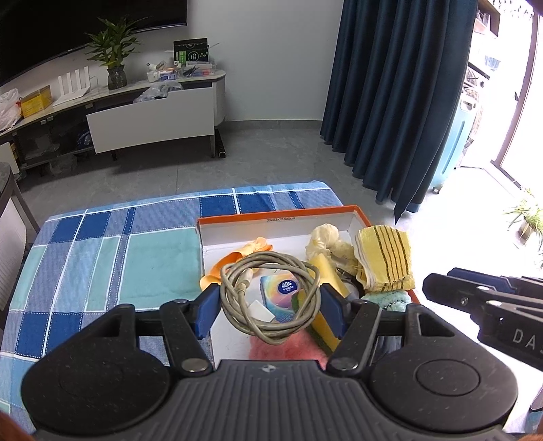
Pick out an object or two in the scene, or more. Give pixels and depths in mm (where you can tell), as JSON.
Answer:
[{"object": "striped yellow towel", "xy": [387, 258], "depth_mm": 250}, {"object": "grey cable coil", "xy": [272, 299]}, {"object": "checked tabletop", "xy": [102, 244], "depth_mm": 334}, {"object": "box", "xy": [285, 213], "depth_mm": 342}]

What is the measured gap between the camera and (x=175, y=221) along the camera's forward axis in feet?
1.264

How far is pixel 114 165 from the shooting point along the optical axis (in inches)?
48.17

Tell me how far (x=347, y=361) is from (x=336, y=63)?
1.623m

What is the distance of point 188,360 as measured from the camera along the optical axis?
61 millimetres

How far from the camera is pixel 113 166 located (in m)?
1.222

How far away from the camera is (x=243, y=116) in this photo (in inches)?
61.43

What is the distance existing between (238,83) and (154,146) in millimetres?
650

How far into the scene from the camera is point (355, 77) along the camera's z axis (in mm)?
1141

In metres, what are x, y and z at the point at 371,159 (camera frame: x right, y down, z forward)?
(0.491, -0.355, 1.135)

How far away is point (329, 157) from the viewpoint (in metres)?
1.446

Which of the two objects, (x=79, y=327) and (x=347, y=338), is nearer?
(x=347, y=338)

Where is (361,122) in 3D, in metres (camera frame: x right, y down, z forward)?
(0.475, -0.574, 1.174)

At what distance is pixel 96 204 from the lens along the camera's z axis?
38.86 inches

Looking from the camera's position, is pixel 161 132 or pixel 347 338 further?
pixel 161 132

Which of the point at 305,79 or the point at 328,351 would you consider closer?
the point at 328,351

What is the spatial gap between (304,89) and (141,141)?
1.091 meters

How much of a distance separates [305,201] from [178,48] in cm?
126.7
